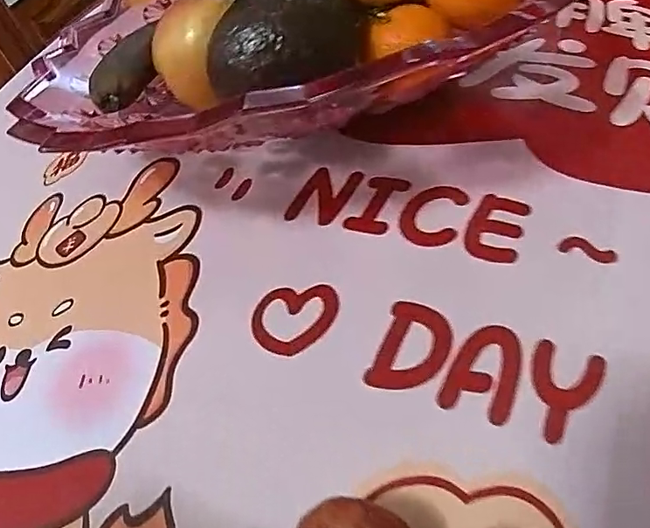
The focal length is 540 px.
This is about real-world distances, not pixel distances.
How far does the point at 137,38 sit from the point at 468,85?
169 mm

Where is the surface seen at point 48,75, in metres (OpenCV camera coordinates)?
(-0.144, -0.110, 0.247)

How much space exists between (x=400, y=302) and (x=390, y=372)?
0.085 ft

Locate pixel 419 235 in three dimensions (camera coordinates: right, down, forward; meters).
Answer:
(0.034, -0.011, 0.191)

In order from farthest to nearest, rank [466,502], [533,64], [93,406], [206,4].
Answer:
[533,64]
[206,4]
[93,406]
[466,502]

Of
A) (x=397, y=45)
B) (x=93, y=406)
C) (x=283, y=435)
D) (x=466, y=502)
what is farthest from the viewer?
(x=397, y=45)

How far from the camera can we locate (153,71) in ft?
0.817

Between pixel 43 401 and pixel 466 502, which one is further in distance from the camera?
pixel 43 401

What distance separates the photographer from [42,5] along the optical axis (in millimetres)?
1146

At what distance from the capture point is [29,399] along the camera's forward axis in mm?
193

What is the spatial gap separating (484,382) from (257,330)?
78 millimetres

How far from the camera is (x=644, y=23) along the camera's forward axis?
0.274 metres

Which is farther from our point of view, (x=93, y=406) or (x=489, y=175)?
(x=489, y=175)

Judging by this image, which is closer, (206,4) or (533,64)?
(206,4)

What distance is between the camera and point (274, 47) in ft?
0.616

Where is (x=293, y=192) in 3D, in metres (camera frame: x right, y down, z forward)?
(-0.013, -0.030, 0.223)

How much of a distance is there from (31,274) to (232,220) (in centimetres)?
11.4

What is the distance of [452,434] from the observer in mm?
141

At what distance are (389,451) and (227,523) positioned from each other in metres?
0.052

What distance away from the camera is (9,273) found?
254mm

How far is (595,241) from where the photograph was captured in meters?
0.173

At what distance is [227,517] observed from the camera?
0.142m

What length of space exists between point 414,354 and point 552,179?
95 mm
